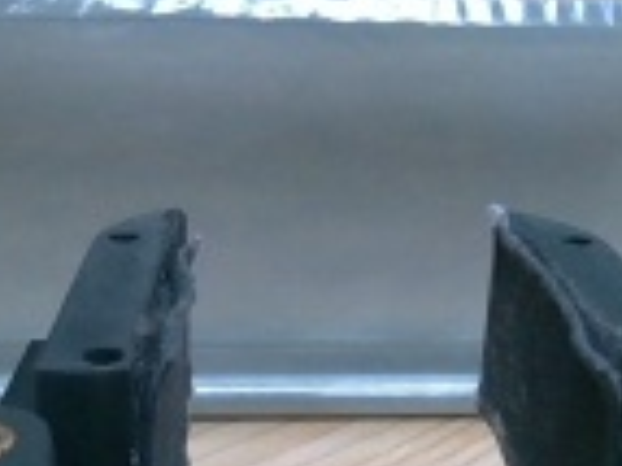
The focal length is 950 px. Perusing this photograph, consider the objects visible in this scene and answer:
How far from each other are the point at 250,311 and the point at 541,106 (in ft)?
0.574

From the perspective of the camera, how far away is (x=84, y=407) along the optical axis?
0.073 m

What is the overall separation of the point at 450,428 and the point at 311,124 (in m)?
0.155

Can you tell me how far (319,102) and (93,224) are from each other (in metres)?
0.117

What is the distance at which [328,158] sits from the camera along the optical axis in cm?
33.2

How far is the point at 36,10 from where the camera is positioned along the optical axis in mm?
421

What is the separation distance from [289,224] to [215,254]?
0.093 feet

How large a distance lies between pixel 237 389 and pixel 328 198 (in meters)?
0.096

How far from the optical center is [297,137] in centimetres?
34.4

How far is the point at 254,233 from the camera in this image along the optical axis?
291 millimetres

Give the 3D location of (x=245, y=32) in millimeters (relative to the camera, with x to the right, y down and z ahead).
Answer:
(-30, -89, 418)

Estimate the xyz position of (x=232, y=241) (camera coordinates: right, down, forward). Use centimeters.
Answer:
(-2.4, 0.3, 28.6)

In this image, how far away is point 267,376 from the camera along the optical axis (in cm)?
23.9

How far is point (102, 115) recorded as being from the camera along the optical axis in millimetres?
346

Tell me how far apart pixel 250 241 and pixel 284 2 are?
7.63 inches

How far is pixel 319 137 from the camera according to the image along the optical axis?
34.5 cm

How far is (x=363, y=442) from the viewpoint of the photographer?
0.736 ft

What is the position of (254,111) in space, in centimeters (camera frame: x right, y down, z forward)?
(-2.2, -4.6, 35.9)
